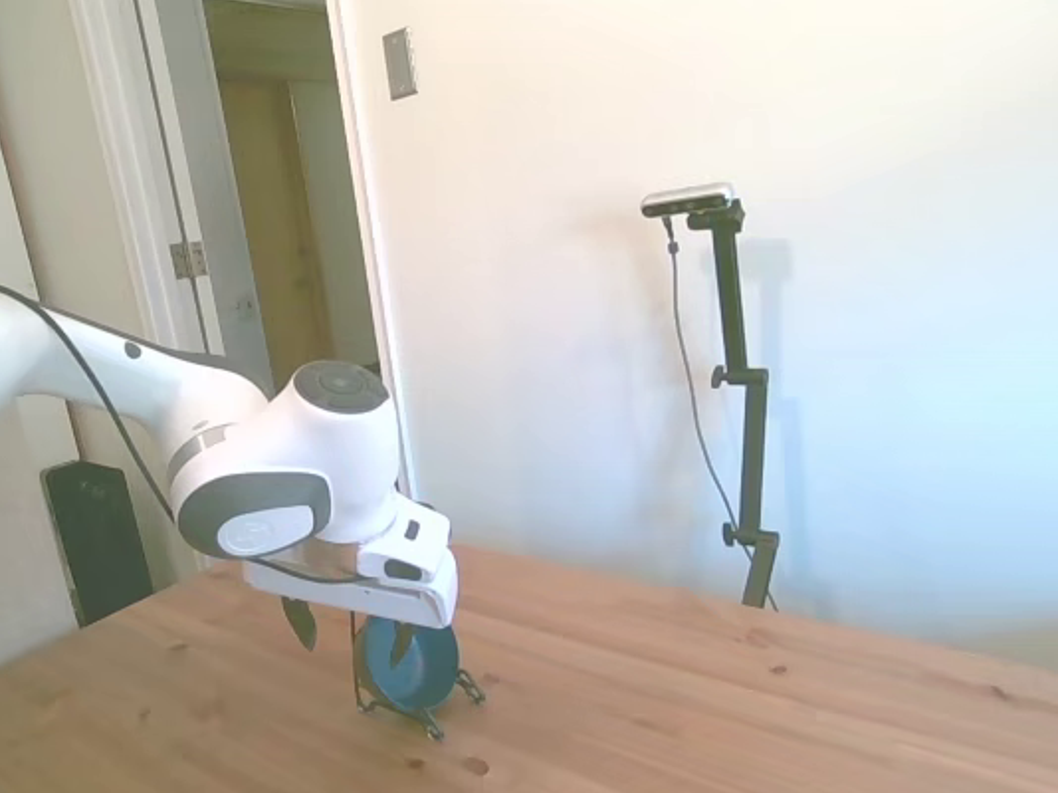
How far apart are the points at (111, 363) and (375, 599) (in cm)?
30.1
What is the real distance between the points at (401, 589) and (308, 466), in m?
0.18
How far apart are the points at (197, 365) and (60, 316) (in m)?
0.11
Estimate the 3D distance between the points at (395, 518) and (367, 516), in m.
0.04
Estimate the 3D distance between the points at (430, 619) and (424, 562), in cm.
8.4
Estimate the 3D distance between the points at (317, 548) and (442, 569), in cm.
11.1
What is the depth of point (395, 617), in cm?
71.0
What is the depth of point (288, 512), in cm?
55.7
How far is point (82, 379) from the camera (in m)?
0.56
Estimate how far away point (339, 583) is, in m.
0.70
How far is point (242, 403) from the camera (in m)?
0.60
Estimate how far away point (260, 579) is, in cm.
72.0
